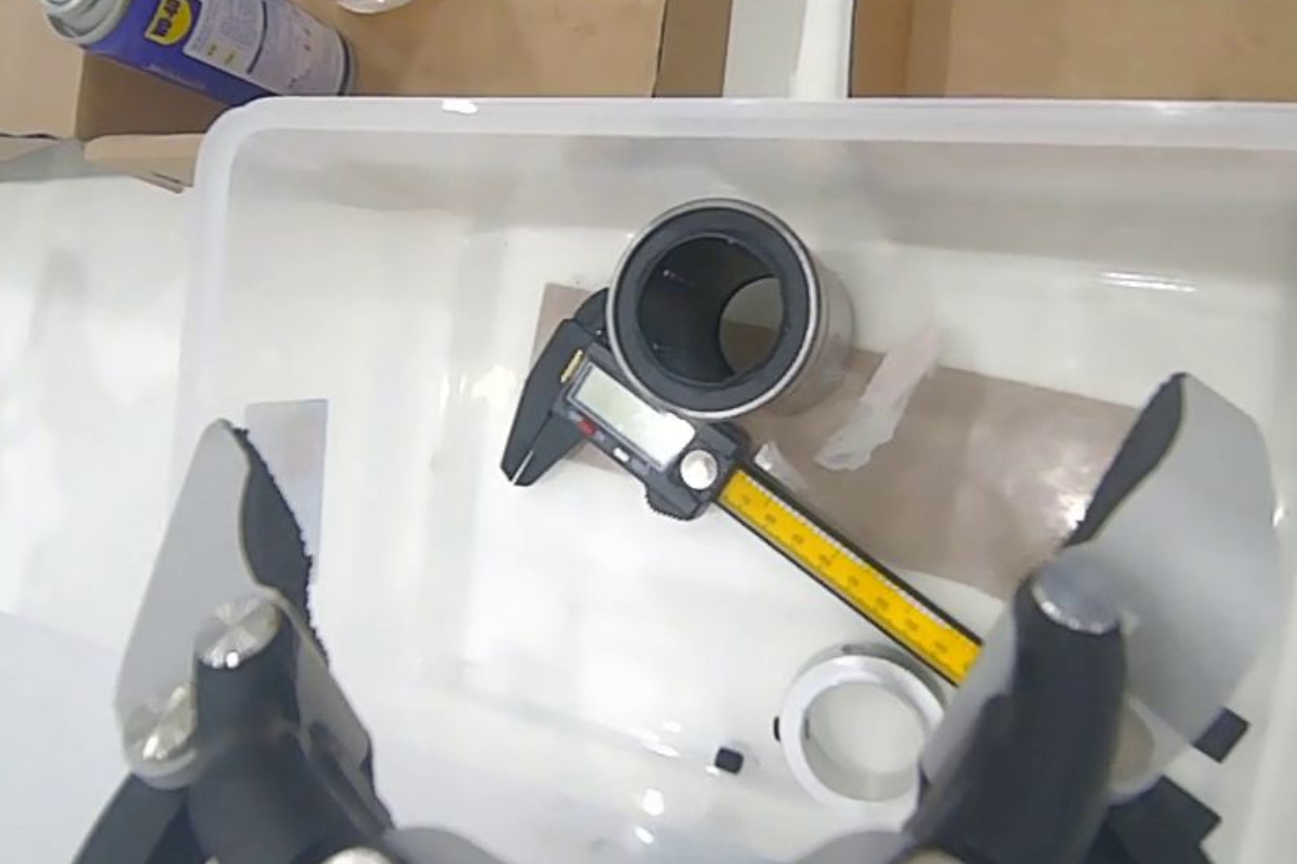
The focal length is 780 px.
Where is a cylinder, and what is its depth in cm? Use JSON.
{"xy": [697, 293], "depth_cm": 20.6}
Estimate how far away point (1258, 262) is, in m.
0.193
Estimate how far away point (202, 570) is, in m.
0.091
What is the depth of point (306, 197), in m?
0.226
